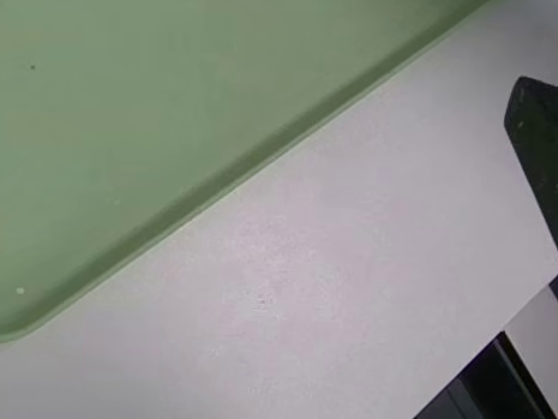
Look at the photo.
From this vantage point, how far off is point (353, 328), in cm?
37.4 centimeters
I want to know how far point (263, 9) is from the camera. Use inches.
14.1 inches
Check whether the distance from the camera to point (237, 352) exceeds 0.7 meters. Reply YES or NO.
NO
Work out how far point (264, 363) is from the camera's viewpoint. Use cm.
35.0 centimeters
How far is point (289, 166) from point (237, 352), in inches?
3.4 inches
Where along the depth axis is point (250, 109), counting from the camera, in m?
0.353 meters
